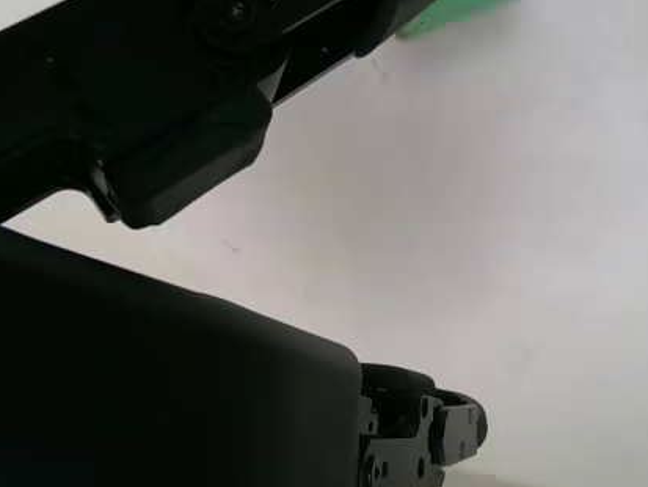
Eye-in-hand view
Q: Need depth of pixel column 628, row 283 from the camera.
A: 406 mm.
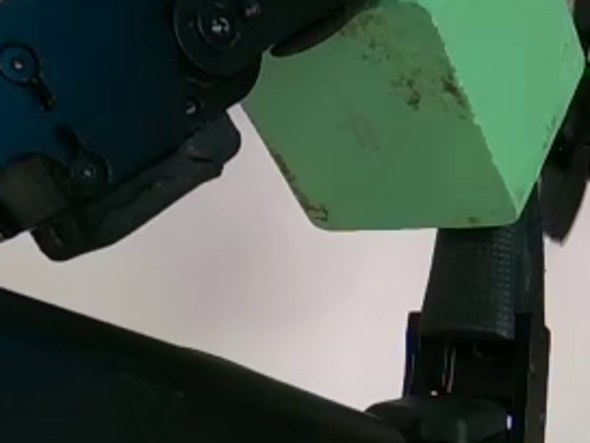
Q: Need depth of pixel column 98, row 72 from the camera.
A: 84 mm.
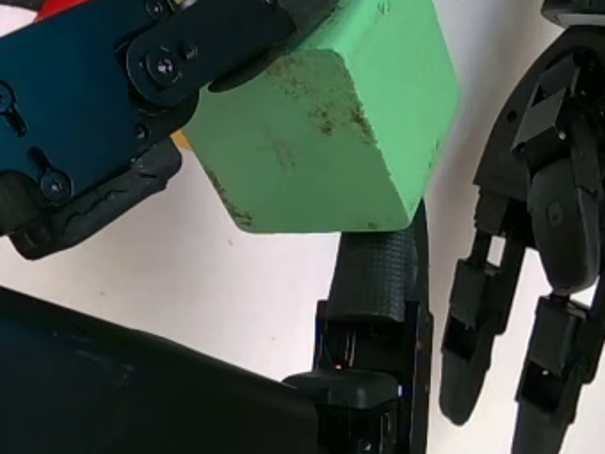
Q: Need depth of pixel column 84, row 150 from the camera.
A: 84 mm.
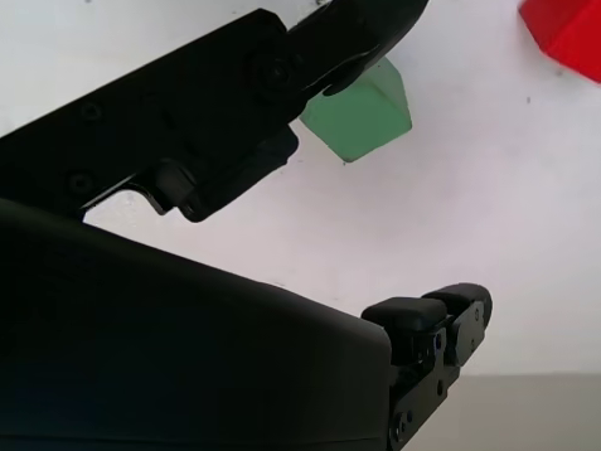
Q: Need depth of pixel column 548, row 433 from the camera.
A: 701 mm.
